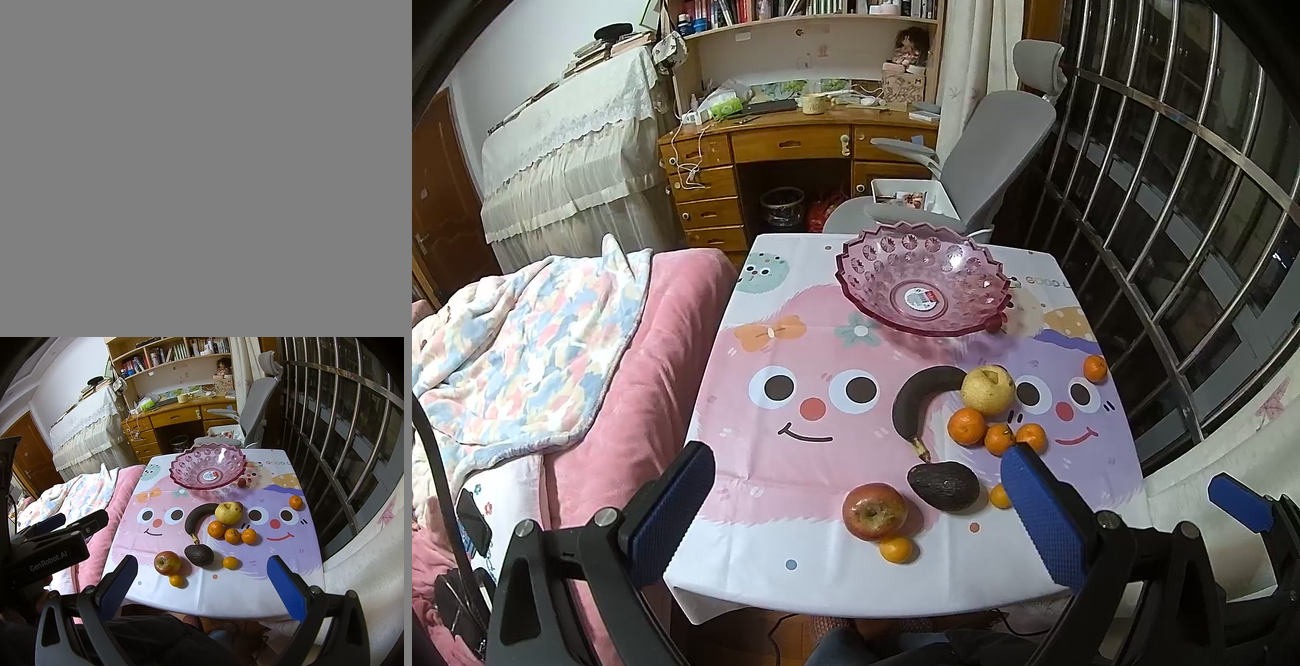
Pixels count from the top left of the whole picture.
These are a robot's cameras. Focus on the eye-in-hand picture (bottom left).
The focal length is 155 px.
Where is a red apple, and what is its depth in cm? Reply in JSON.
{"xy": [168, 562], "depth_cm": 35.0}
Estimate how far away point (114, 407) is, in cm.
117.7
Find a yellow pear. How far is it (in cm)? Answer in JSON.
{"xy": [228, 512], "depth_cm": 40.3}
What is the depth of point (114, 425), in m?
1.288
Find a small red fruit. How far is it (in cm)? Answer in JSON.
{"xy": [241, 482], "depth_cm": 50.9}
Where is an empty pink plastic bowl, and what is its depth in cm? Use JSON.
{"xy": [208, 468], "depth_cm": 61.1}
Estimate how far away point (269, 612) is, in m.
0.283
